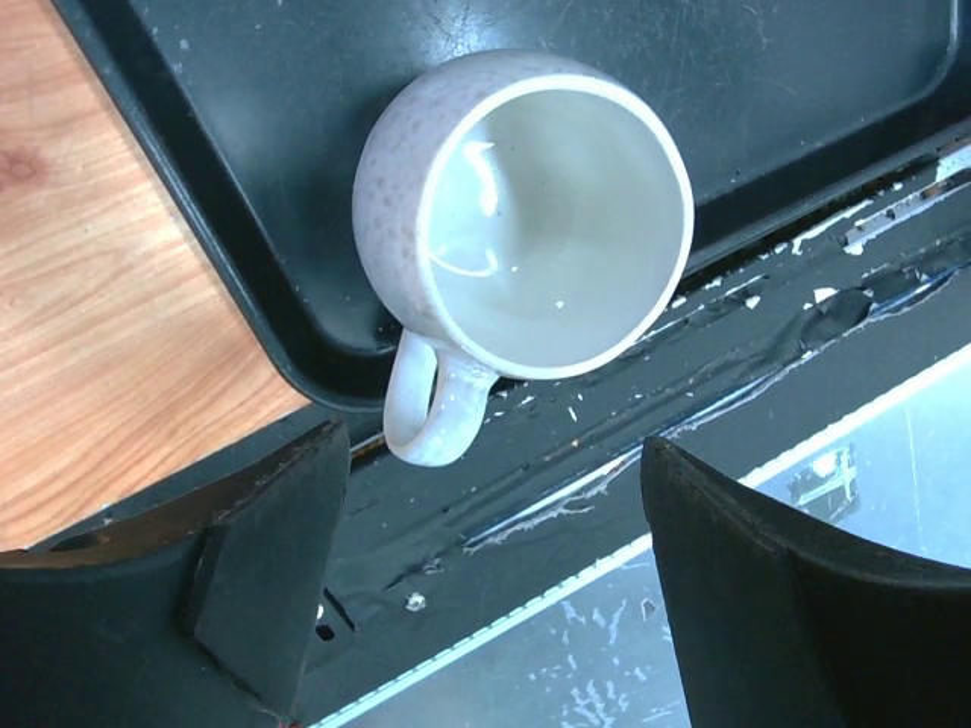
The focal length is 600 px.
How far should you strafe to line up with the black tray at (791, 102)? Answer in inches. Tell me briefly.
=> 4.9 in right.
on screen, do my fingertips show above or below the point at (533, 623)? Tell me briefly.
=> In the photo, the fingertips are above the point at (533, 623).
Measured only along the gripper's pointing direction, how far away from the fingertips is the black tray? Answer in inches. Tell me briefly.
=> Looks like 6.8 in.
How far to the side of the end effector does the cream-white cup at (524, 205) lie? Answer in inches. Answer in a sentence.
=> It comes to 0.4 in right.
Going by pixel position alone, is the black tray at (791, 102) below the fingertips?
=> No.
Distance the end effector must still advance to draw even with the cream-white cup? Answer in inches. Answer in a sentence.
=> That'd be 4.3 in.
